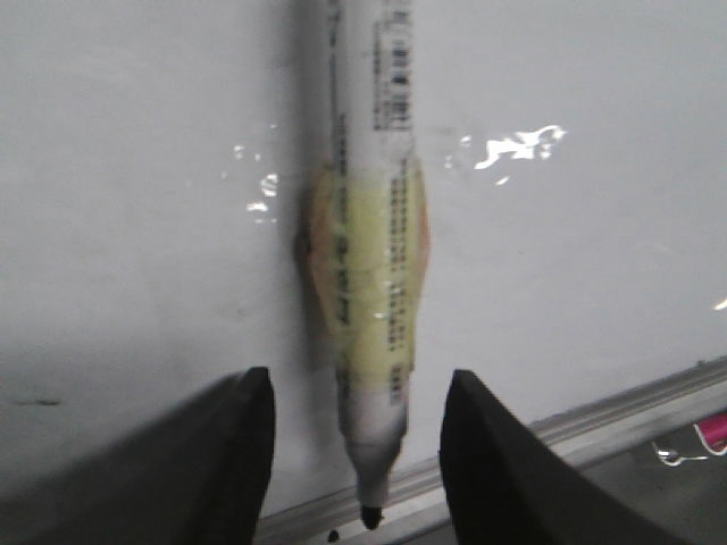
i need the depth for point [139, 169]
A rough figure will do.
~12 centimeters
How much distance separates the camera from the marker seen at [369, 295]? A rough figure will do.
~12 centimeters
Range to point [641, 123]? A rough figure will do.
~18 centimeters
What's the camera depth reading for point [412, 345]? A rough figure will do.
~13 centimeters
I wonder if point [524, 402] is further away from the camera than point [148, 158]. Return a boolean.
True
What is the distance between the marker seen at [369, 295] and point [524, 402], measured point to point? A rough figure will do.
~9 centimeters
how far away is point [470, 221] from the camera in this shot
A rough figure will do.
~16 centimeters
